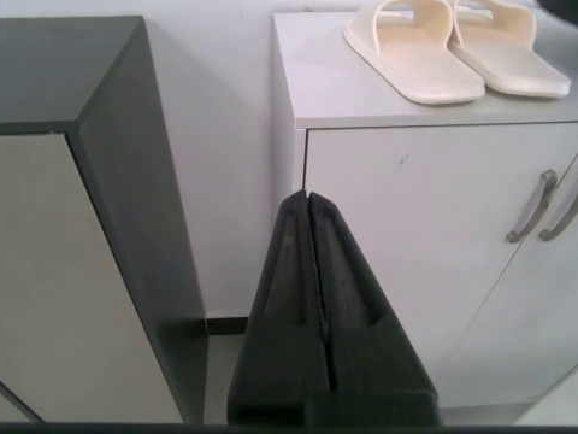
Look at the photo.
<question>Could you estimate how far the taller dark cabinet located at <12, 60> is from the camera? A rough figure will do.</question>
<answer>34 centimeters</answer>
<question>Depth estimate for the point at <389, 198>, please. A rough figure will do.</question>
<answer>33 centimeters</answer>
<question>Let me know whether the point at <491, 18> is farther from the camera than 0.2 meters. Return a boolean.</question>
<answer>true</answer>
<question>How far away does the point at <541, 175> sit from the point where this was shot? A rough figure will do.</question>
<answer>33 centimeters</answer>
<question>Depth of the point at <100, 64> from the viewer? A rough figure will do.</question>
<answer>34 centimeters</answer>
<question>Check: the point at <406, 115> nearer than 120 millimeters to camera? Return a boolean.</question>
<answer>false</answer>
